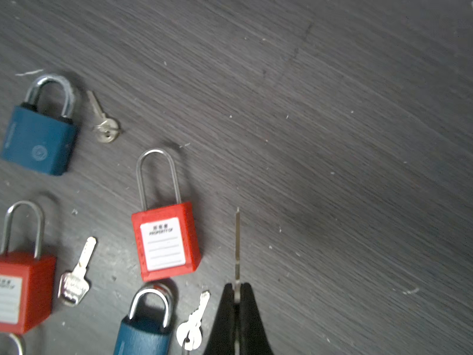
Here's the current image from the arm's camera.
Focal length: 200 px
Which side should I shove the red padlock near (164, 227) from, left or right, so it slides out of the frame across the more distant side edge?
Left
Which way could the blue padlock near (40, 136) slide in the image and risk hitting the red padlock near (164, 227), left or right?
Right
